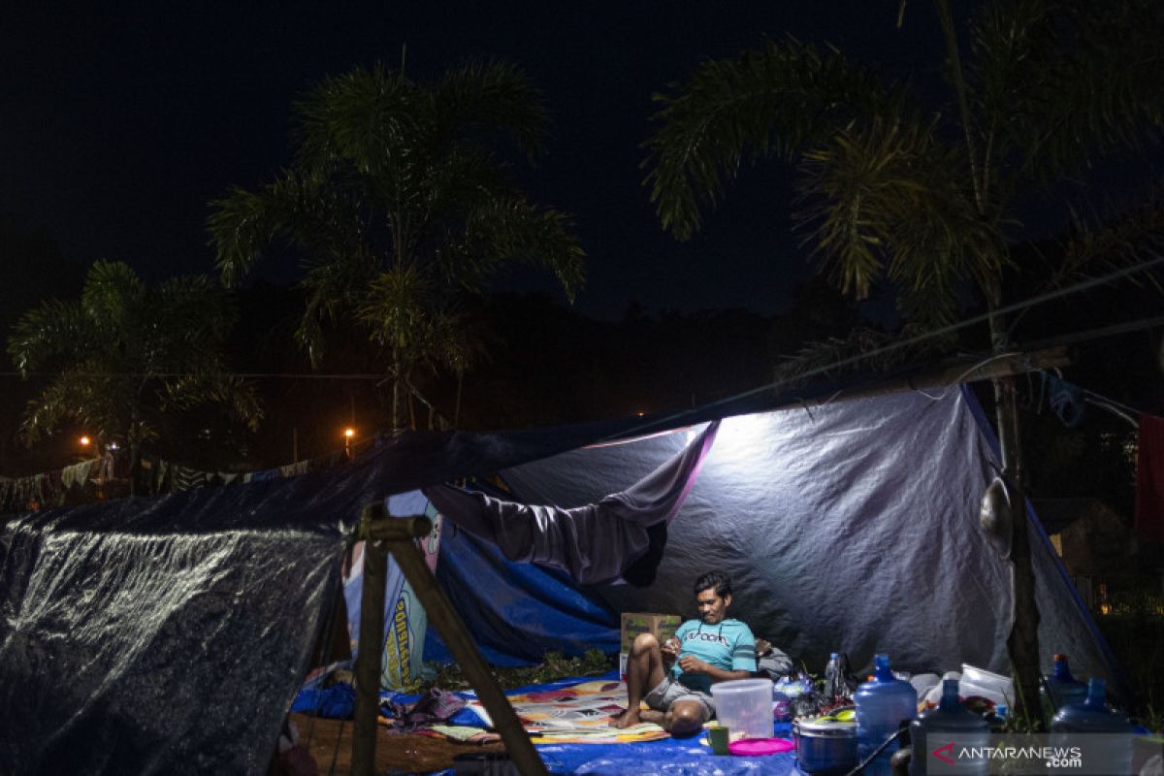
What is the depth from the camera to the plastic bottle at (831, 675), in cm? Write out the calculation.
Opposite edges: (833, 652), (831, 700)
Real span across the view ≈ 33.1 cm
Apparent span = √((833 − 831)² + (700 − 652)²) = 48 px
Focal length ≈ 1070 px
Depth = focal length × real span / apparent span = 1070 × 33.1 / 48 = 737.9 cm
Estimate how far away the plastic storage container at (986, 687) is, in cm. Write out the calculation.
Opposite edges: (959, 680), (1014, 691)
Real span across the view ≈ 35.1 cm
Apparent span = √((1014 − 959)² + (691 − 680)²) = 56 px
Depth = focal length × real span / apparent span = 1070 × 35.1 / 56 = 670.7 cm
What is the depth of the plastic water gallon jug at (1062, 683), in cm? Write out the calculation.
Opposite edges: (1054, 655), (1074, 704)
Real span across the view ≈ 26.7 cm
Apparent span = √((1074 − 1054)² + (704 − 655)²) = 53 px
Depth = focal length × real span / apparent span = 1070 × 26.7 / 53 = 539.0 cm
